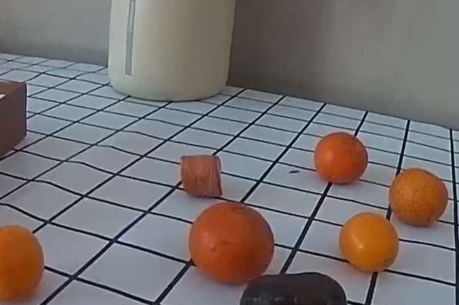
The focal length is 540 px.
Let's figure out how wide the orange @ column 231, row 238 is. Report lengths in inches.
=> 1.7
